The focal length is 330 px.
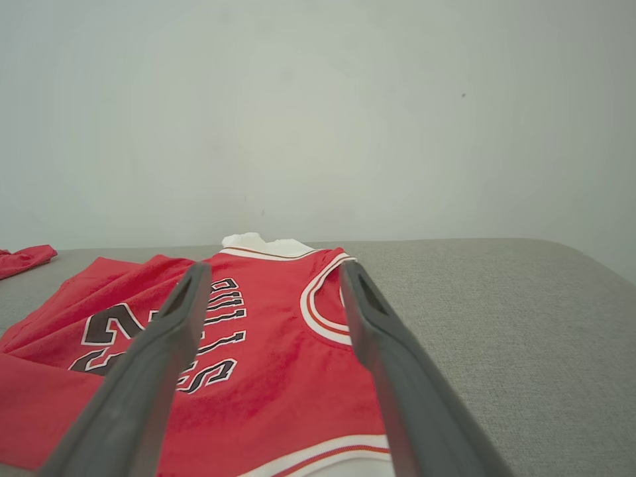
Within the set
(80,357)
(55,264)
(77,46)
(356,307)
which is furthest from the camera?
(77,46)

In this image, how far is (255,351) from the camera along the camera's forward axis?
0.26 metres

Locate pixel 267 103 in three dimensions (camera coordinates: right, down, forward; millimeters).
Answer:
(-97, -261, 636)

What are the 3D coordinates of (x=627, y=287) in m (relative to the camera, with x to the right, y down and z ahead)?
(0.358, 0.057, 0.389)

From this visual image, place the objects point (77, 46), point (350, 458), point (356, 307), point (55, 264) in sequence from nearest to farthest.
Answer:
point (356, 307) → point (350, 458) → point (55, 264) → point (77, 46)

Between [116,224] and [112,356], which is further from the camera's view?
[116,224]

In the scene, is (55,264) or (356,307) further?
(55,264)

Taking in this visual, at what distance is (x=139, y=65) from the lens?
62.2cm

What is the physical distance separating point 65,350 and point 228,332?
0.15 m

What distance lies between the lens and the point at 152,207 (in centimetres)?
72.0

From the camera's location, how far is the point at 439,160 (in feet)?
2.16

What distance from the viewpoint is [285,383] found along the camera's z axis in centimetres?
24.2

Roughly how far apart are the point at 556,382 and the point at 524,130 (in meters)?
0.53

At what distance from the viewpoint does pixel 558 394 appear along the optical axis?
241 mm

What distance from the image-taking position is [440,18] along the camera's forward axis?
58.1 cm

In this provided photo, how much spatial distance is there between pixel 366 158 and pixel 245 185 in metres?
0.26

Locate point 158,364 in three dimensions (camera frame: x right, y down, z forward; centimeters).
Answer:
(-3.7, 2.9, 6.9)

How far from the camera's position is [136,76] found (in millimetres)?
628

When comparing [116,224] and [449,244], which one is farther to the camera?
[116,224]

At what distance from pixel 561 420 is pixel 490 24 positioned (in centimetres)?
61.4

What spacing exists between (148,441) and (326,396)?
19.5 centimetres

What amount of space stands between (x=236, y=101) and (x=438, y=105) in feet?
1.24

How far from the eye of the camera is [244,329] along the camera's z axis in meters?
0.29
